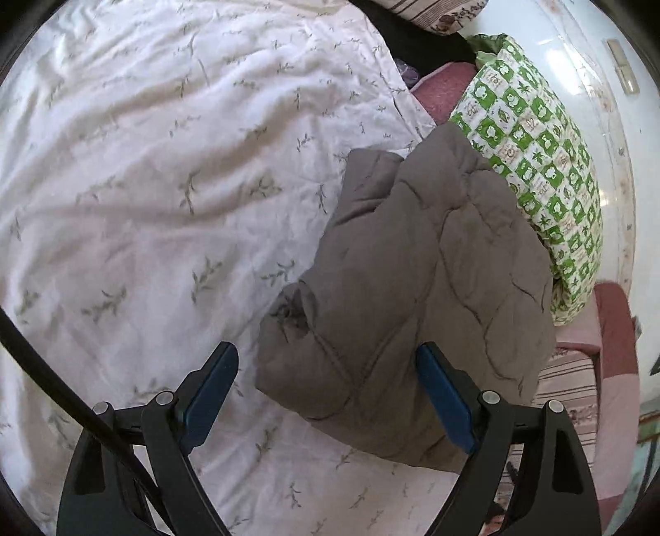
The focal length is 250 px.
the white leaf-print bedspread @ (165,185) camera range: 109 mm
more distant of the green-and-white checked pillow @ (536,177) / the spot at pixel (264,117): the green-and-white checked pillow @ (536,177)
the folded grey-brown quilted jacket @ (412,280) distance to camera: 128 mm
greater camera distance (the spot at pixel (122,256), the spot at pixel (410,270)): the spot at pixel (410,270)
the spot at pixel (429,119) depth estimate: 338 mm
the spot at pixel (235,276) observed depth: 134 mm
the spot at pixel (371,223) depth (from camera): 137 mm
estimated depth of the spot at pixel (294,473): 132 mm
